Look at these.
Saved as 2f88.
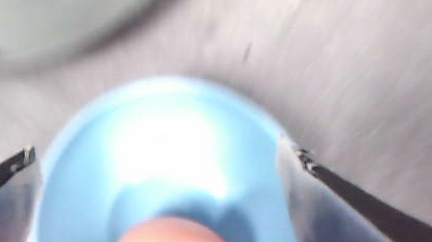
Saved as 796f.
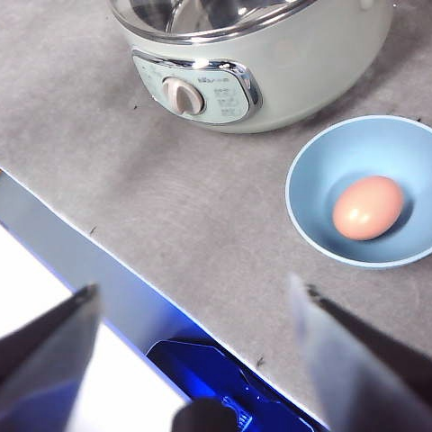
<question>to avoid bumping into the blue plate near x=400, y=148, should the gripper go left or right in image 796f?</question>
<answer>Left</answer>
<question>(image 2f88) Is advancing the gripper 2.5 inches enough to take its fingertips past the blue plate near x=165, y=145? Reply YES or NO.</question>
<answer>NO</answer>
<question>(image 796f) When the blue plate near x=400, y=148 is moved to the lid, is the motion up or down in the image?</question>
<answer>Up</answer>
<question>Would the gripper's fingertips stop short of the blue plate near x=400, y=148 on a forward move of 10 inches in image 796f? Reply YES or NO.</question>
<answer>NO</answer>
